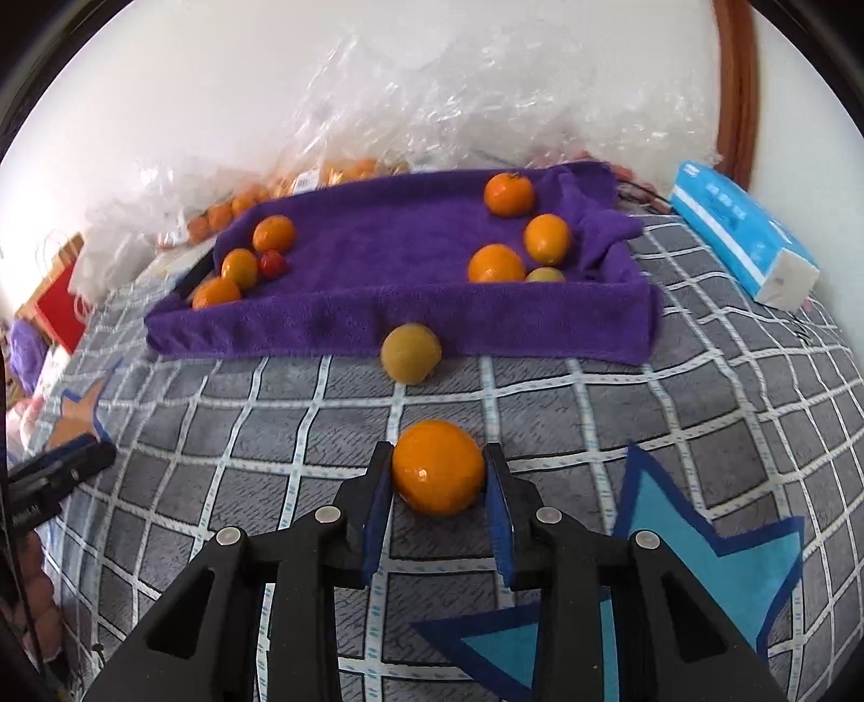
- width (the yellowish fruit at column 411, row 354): 0.028 meters
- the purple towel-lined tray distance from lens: 0.158 meters
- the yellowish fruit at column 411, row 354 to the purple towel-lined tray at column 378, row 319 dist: 0.026 meters
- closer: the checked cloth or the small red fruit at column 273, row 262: the checked cloth
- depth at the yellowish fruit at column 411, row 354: 0.148 meters
